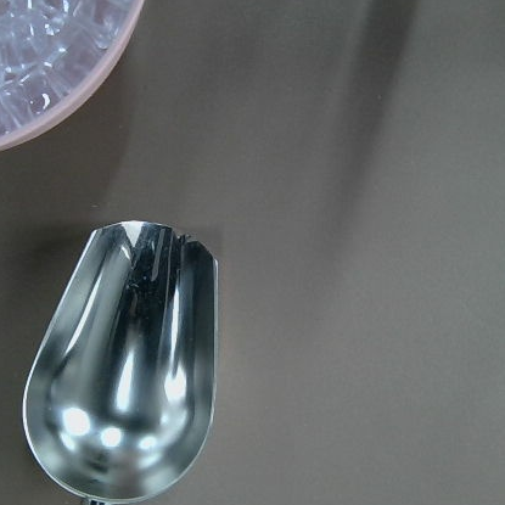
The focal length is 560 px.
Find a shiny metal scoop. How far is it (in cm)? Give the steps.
Pixel: (118, 404)
Edges: (32, 366), (203, 440)
Size in the image = sqrt((203 - 32)^2 + (440 - 366)^2) = 186 px
Physical size: about 9.6 cm
Depth = focal length * physical size / size in the image = 560 * 9.6 / 186 = 28.9 cm
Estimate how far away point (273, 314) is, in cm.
32.4
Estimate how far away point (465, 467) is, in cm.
33.1
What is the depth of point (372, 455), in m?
0.330
